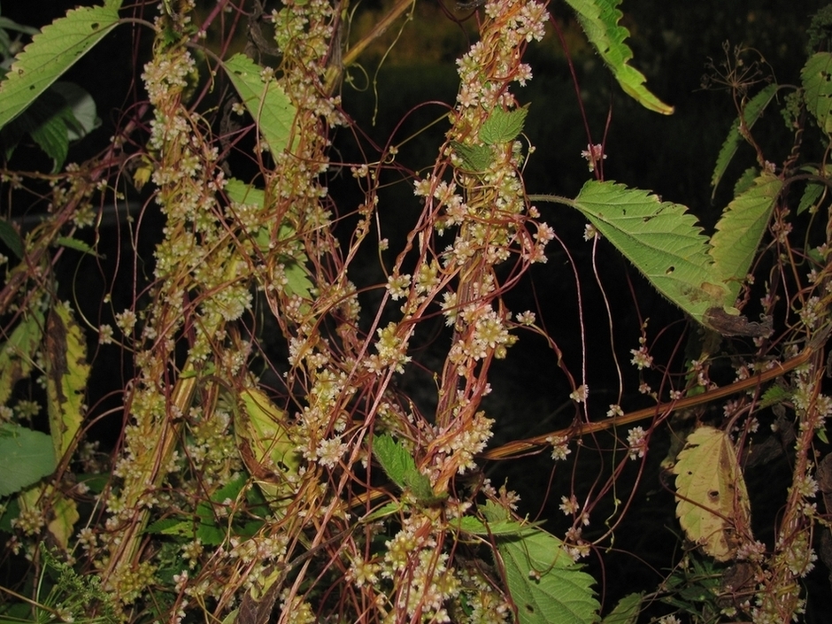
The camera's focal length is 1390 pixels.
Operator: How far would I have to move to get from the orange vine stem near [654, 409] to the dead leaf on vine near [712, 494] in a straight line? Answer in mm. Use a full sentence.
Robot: The distance of the orange vine stem near [654, 409] from the dead leaf on vine near [712, 494] is about 59 mm.
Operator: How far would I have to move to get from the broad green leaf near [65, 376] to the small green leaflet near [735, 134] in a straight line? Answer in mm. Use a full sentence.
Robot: The distance of the broad green leaf near [65, 376] from the small green leaflet near [735, 134] is about 341 mm.
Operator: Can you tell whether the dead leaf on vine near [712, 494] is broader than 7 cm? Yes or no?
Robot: no
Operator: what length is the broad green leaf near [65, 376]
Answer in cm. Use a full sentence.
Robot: The span of the broad green leaf near [65, 376] along its longest direction is 7 cm.
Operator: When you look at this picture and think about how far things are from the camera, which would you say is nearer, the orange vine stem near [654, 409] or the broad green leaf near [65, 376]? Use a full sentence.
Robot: Checking the orange vine stem near [654, 409] against the broad green leaf near [65, 376], the one with less depth is the orange vine stem.
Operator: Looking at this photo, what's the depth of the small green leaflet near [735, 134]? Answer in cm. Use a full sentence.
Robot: The small green leaflet near [735, 134] sits 66 cm from the camera.
